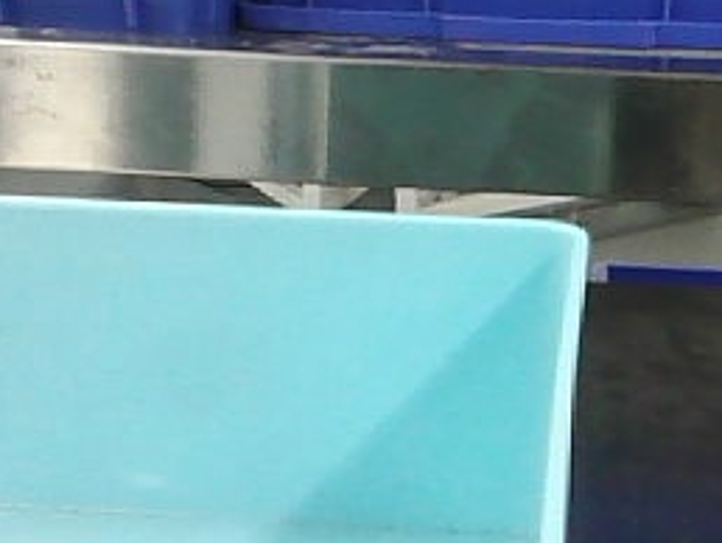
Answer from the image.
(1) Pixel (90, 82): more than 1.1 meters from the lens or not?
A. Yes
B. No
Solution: B. No
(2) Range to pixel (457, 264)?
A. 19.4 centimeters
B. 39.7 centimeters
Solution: B. 39.7 centimeters
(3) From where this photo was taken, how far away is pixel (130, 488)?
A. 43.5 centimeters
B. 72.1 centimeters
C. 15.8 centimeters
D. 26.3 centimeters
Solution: A. 43.5 centimeters
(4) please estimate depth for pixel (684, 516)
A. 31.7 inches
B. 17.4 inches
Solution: B. 17.4 inches
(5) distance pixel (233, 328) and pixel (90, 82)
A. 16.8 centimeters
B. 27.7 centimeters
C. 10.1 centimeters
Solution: B. 27.7 centimeters
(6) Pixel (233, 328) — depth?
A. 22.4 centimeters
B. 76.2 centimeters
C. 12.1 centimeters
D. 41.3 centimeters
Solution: D. 41.3 centimeters
